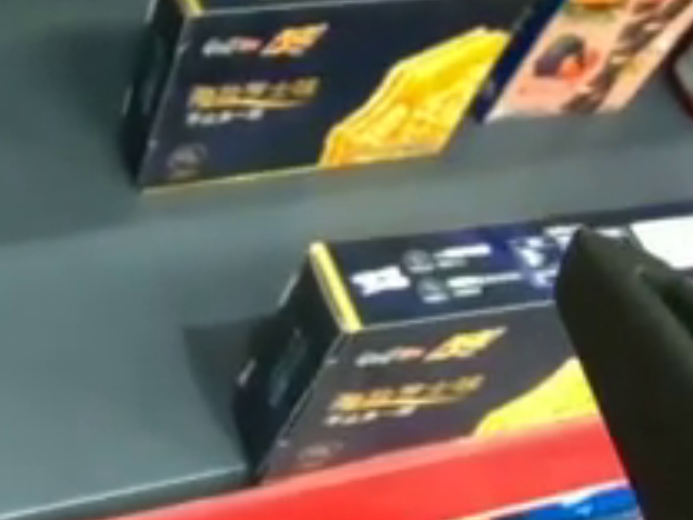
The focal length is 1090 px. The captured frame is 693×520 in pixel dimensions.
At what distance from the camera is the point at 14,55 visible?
21.96 inches

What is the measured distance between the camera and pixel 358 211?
56.3 cm

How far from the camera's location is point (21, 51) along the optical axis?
56.1cm

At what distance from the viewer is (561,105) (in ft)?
2.101

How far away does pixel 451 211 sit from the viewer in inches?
22.91

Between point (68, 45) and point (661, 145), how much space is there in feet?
1.090

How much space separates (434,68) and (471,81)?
2.9 centimetres

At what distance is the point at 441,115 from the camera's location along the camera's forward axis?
1.883ft

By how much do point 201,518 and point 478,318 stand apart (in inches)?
5.28

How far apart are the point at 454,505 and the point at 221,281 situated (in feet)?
0.459

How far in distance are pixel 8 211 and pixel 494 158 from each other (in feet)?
0.864

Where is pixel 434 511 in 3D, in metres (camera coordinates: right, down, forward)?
(0.035, 0.109, 0.491)

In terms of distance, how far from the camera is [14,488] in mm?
398

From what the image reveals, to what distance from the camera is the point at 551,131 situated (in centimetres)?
64.2

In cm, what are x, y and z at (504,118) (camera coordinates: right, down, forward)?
(8.0, -7.6, 63.4)

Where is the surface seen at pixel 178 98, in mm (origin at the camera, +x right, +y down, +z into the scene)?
(-75, -71, 483)

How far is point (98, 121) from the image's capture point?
545 mm

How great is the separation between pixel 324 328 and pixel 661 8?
30.9 cm
